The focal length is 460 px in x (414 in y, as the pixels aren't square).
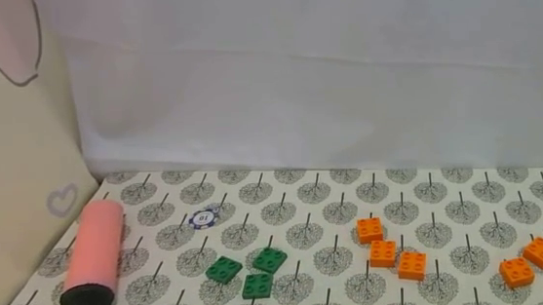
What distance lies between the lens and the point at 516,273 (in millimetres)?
506

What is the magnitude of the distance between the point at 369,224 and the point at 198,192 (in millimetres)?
275

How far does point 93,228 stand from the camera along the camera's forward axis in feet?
2.231

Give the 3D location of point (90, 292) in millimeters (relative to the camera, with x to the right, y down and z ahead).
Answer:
(-190, 171, 599)

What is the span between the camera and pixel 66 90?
0.766 m

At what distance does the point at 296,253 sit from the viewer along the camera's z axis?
0.628m

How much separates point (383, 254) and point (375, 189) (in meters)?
0.143

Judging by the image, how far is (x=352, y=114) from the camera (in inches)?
26.39

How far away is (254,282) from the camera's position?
0.596m

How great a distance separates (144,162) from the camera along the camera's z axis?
31.99 inches

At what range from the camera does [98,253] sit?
650mm

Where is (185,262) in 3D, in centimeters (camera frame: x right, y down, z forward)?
(-10.2, 15.6, 65.4)

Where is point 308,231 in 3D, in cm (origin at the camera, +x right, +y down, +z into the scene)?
(5.2, 12.1, 65.4)

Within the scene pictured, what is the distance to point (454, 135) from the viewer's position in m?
0.655
